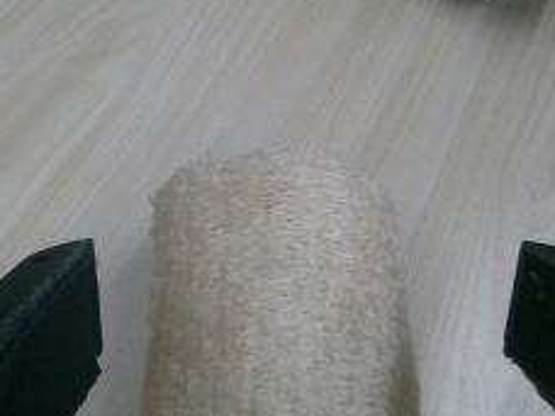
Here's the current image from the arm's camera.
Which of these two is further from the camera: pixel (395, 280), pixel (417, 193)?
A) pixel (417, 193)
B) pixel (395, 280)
A
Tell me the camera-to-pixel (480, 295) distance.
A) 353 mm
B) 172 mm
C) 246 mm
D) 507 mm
B
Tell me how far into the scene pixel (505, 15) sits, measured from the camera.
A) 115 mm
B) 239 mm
B
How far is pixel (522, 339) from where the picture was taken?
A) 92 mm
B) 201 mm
A
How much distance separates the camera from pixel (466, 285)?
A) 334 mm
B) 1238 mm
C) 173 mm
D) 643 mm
C
